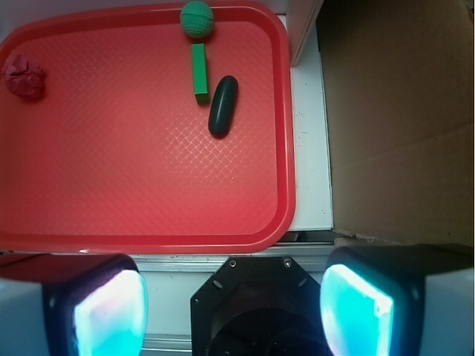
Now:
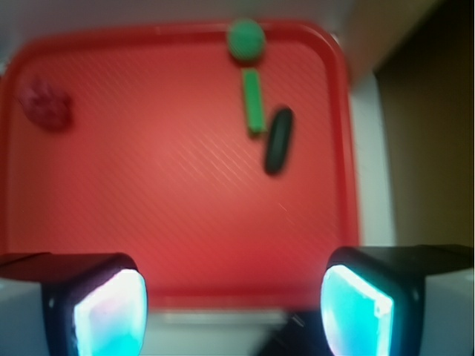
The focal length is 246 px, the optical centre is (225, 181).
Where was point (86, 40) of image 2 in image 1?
[61, 23]
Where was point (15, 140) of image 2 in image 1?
out of view
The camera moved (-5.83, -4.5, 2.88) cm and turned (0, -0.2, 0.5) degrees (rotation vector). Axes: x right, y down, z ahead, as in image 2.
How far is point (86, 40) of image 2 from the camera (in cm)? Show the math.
In image 1: (61, 23)
Lens distortion: too large to triangulate
Estimated depth: about 28.1 cm
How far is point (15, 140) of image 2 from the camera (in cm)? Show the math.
In image 1: out of view, so can't triangulate
Estimated depth: about 27.4 cm
